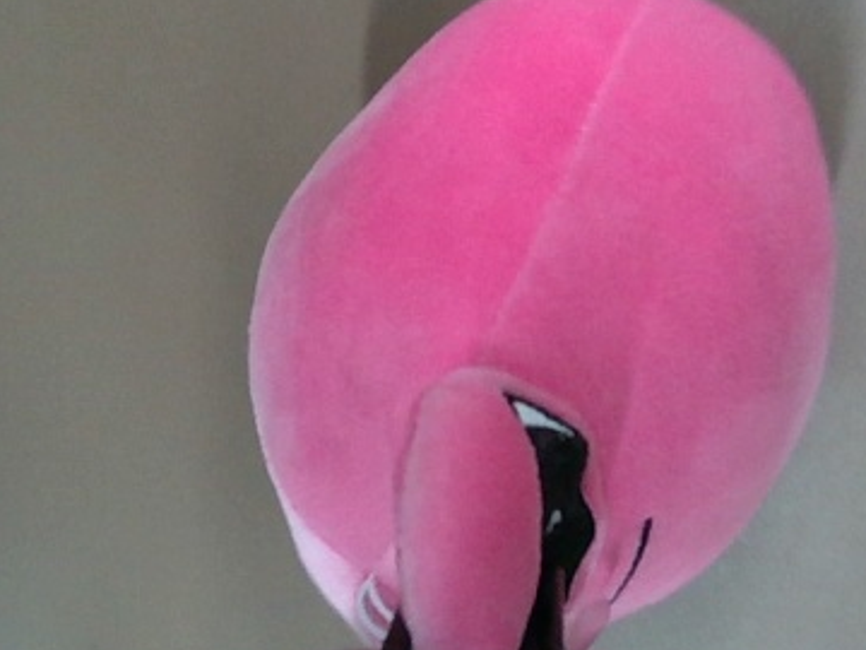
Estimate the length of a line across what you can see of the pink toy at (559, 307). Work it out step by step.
Actual size ≈ 14.2 cm
Opposite edges: (324, 594), (771, 51)
Apparent size = √((771 - 324)² + (594 - 51)²) = 703 px
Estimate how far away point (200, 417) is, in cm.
37.5
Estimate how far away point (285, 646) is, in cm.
41.3
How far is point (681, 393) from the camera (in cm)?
16.4
